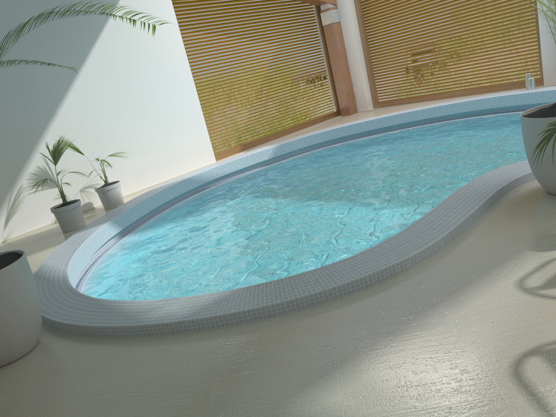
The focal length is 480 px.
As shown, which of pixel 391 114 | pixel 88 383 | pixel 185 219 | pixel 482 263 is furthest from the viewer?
pixel 391 114

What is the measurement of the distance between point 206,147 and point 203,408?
24.8ft

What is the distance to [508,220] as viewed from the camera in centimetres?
352

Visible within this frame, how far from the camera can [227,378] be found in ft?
8.10

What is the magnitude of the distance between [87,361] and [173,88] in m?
6.73

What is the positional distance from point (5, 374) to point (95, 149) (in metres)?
5.44

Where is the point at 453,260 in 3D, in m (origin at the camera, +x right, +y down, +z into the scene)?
(1.14, 0.34, 3.12)

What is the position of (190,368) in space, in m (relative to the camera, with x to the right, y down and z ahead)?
(-0.48, 0.88, 2.63)

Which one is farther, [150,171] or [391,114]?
[391,114]

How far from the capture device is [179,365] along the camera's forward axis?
270 centimetres

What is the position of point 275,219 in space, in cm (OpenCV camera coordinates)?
(-3, 14, 584)

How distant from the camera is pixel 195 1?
9.67 meters

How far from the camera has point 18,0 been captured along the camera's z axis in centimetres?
711

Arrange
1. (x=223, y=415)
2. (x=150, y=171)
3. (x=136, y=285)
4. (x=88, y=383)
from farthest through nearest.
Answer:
1. (x=150, y=171)
2. (x=136, y=285)
3. (x=88, y=383)
4. (x=223, y=415)

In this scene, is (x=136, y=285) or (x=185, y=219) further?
(x=185, y=219)

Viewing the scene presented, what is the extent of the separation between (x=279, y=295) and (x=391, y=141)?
635 centimetres

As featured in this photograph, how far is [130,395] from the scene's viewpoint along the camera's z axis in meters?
2.53

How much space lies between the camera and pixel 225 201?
7411 millimetres

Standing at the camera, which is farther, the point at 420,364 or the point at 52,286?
the point at 52,286

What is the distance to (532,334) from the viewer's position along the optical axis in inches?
87.5

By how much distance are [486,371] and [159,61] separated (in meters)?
8.02

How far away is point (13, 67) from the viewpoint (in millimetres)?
7096

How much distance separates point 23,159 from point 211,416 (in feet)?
20.9
